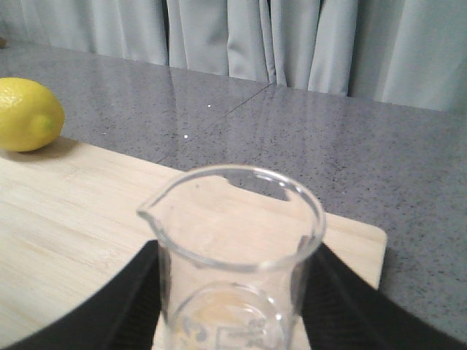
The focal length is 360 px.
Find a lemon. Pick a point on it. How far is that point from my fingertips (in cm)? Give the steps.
Where the fingertips would meet: at (238, 264), depth ≈ 11.7 cm
Lemon: at (31, 111), depth ≈ 29.1 cm
Forward = object depth - fingertip depth = 29.1 - 11.7 = 17.4 cm
Right of the fingertips ≈ -16.6 cm
Down from the fingertips ≈ -7.7 cm
Distance = √(forward² + right² + down²) = √(17.4² + (-16.6)² + (-7.7)²) = 25.3 cm
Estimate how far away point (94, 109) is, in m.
0.469
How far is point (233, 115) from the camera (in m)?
0.457
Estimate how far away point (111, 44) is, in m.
0.709
